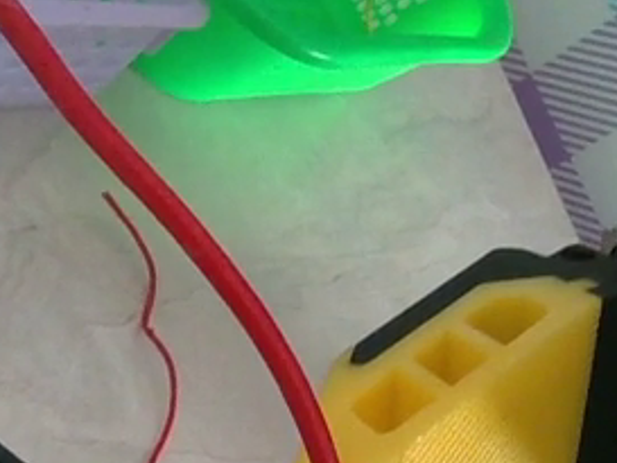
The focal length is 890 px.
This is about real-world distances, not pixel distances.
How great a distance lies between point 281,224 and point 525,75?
0.45 m

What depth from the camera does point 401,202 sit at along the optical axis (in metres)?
0.56

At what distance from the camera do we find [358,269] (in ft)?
1.64

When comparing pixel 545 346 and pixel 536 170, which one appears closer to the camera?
pixel 545 346

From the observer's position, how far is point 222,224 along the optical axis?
44.3cm

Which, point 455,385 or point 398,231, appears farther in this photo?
point 398,231

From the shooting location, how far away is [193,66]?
42.9 cm

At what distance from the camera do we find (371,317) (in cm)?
48.7

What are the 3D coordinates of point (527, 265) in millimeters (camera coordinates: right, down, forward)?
(36, 6, 146)

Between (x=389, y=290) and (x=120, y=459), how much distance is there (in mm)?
214

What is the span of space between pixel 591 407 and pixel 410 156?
45.8 centimetres

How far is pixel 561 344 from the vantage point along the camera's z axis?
0.428 feet

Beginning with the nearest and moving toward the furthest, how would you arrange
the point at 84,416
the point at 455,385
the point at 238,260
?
the point at 455,385 < the point at 84,416 < the point at 238,260

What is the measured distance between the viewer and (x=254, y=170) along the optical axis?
47.8 centimetres

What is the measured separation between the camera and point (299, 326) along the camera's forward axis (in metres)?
0.45

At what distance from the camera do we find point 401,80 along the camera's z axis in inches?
24.73

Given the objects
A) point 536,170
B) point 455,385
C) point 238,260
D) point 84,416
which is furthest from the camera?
point 536,170

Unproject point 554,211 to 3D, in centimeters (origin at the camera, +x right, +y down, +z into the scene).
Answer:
(19.5, -1.5, 70.5)

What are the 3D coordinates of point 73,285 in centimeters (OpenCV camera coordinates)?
(-9.5, 2.3, 36.6)

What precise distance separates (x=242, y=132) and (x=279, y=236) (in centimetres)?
6.1

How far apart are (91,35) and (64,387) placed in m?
0.13

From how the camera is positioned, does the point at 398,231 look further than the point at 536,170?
No
